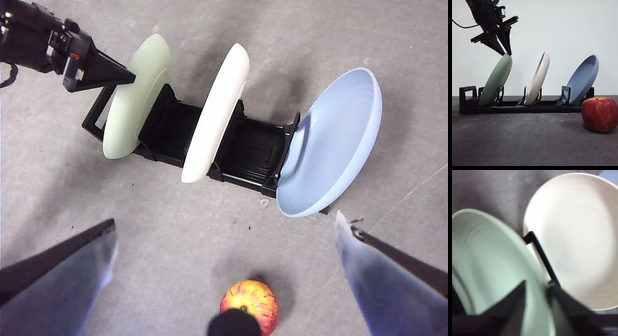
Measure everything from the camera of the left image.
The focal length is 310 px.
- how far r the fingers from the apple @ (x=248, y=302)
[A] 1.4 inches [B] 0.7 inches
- A
